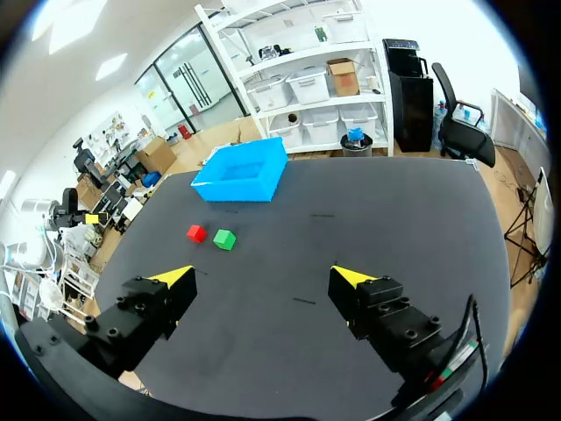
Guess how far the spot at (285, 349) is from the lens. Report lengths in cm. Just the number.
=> 20.1
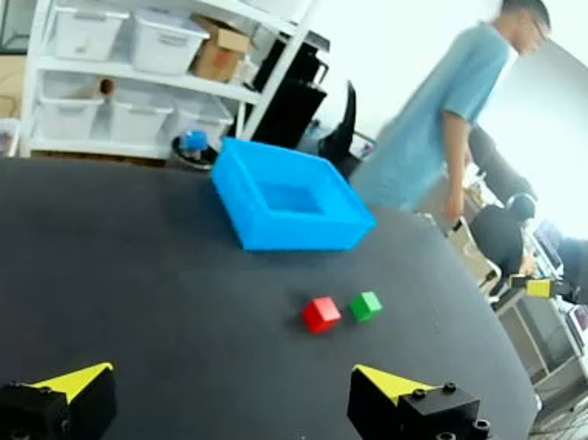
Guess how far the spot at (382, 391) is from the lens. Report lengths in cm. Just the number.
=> 7.5
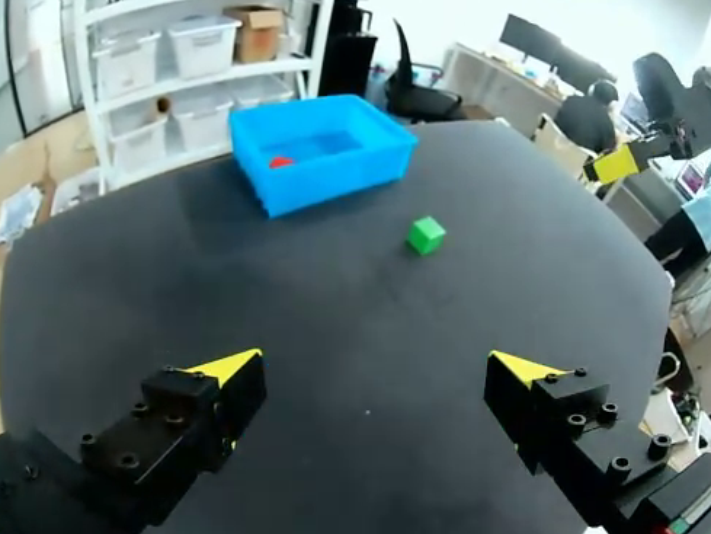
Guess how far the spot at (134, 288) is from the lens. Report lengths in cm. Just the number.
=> 26.7
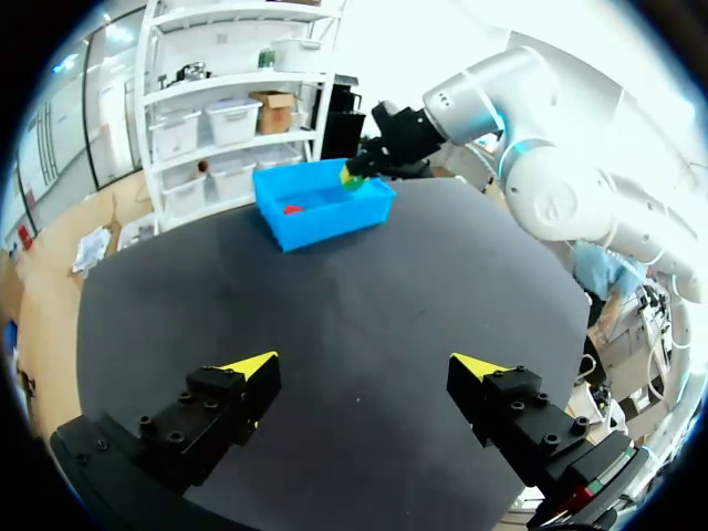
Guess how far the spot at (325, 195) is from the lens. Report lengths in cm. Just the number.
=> 49.1
